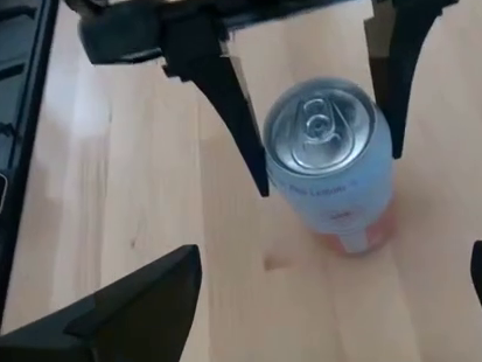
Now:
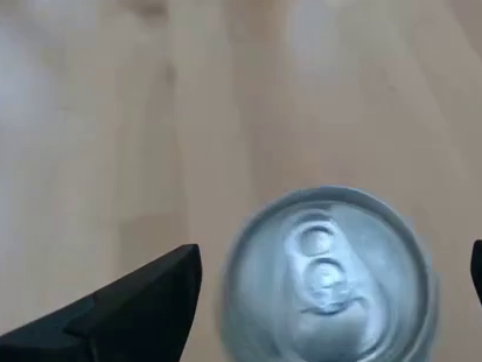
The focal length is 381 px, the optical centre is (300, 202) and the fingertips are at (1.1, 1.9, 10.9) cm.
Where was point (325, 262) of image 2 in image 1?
[318, 118]
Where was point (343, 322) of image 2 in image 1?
[327, 147]
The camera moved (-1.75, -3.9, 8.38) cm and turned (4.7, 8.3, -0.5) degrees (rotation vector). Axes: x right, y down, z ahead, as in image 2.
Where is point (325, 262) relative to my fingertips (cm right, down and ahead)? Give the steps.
In image 1: (318, 118)
Lens distortion: small
With the camera's turn undone = (318, 118) rotated by (-4.7, -8.3, 0.5) degrees = (263, 150)
Shift in y = 150 − 262 = -112 px
Pixels from centre = 150 − 202 = -52 px
Depth = (focal length × move down − pixels from centre × move ahead) ÷ shift = (381 × (-3.9) − (-52) × 8.38) ÷ (-112) = (-1485.9 − (-435.76)) ÷ (-112) = -1050.14 ÷ (-112) = 9.4 cm
Right of the camera = (x − centre x) × depth ÷ focal length = (325 − 300) × 9.4 ÷ 381 = 0.6 cm
Down from the camera = (y − centre y) × depth ÷ focal length = (262 − 202) × 9.4 ÷ 381 = 1.5 cm
From the fingertips = (right, down, depth) − fingertips = (0.6, 1.5, 9.4) − (1.1, 1.9, 10.9) = (-0.5, -0.4, -1.5) cm
Is that point where the fingertips would close? yes
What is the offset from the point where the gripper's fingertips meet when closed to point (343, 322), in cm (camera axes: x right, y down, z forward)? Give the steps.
In image 1: (327, 147)
Lens distortion: small
With the camera's turn undone = (327, 147) rotated by (-4.7, -8.3, 0.5) degrees = (272, 179)
Shift in y = 179 − 322 = -143 px
Pixels from centre = 179 − 202 = -23 px
Depth = (focal length × move down − pixels from centre × move ahead) ÷ shift = (381 × (-3.9) − (-23) × 8.38) ÷ (-143) = (-1485.9 − (-192.74)) ÷ (-143) = -1293.16 ÷ (-143) = 9.0 cm
Right of the camera = (x − centre x) × depth ÷ focal length = (343 − 300) × 9.0 ÷ 381 = 1.0 cm
Down from the camera = (y − centre y) × depth ÷ focal length = (322 − 202) × 9.0 ÷ 381 = 2.8 cm
From the fingertips = (right, down, depth) − fingertips = (1.0, 2.8, 9.0) − (1.1, 1.9, 10.9) = (-0.1, 0.9, -1.9) cm
Is that point where the fingertips would close? yes
